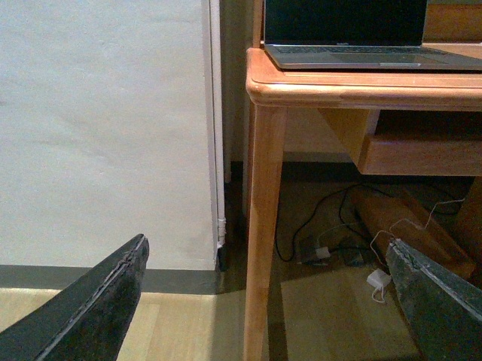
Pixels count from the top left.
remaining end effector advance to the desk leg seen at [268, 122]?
about 26.7 cm

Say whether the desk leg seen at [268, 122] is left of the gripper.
no

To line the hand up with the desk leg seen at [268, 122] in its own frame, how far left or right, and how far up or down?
right 2.4 cm, down 4.4 cm

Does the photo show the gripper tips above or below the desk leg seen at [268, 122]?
below

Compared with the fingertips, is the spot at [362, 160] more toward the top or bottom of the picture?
top

